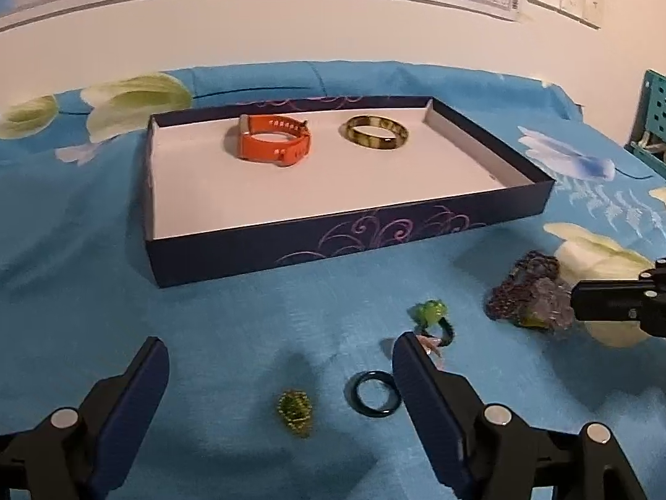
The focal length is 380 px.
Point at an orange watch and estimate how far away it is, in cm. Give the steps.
Location: (292, 150)
Opposite edges: (238, 138), (310, 141)
Size in the image = sqrt((310 - 238)^2 + (141 - 138)^2) = 72 px
Real size: about 5.7 cm
Distance = focal length * real size / size in the image = 380 * 5.7 / 72 = 30.1 cm
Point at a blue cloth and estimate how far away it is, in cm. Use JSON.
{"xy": [10, 293], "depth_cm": 18.1}
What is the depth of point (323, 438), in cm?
13.4
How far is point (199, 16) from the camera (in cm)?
35.7
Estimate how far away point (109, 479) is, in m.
0.064
